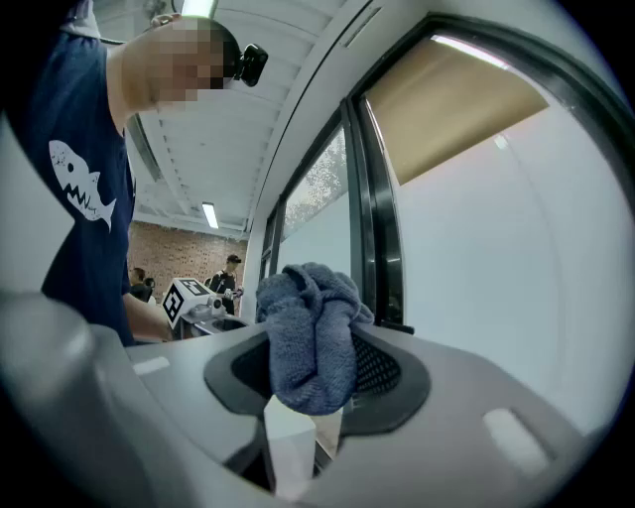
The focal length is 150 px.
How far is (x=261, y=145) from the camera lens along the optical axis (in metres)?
1.684

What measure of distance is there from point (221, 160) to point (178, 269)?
3241mm

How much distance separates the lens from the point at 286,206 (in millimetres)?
2203

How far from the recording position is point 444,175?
349 millimetres

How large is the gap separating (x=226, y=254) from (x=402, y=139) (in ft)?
15.062

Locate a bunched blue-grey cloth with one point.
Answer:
(313,334)

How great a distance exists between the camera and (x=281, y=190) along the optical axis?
7.577ft

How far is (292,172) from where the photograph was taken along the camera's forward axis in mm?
1928

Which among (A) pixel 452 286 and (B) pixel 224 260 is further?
(B) pixel 224 260

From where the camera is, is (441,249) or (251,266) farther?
(251,266)

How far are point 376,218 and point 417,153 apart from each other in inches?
11.32

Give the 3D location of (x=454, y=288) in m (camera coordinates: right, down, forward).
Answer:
(0.355, 0.102, 0.300)

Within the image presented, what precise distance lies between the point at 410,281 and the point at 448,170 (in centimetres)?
36.6

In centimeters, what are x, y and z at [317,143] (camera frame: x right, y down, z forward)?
(0.9, -106.3, 133.3)

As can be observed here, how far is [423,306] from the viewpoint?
36.4 centimetres

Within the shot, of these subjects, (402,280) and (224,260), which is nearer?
(402,280)

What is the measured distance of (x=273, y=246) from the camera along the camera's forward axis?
83.51 inches

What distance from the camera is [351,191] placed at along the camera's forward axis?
653mm
